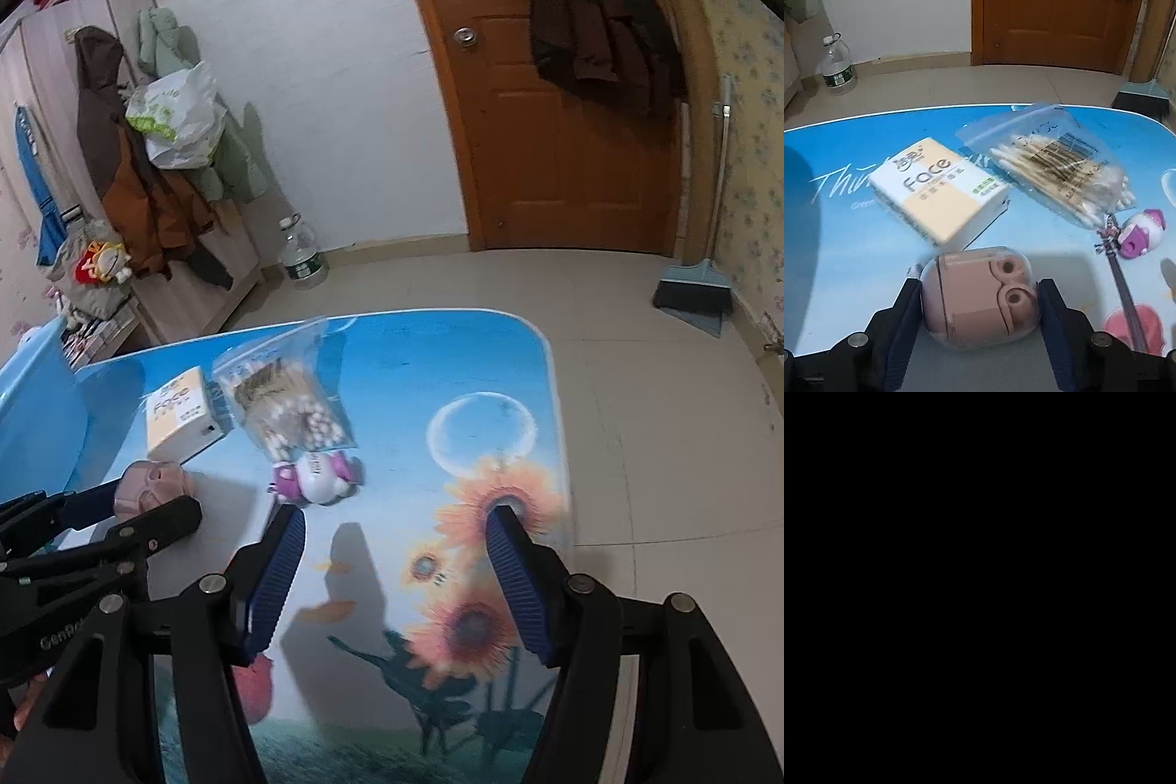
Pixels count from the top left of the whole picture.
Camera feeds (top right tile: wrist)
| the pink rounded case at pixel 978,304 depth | 9.9 cm |
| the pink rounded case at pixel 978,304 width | 4.4 cm |
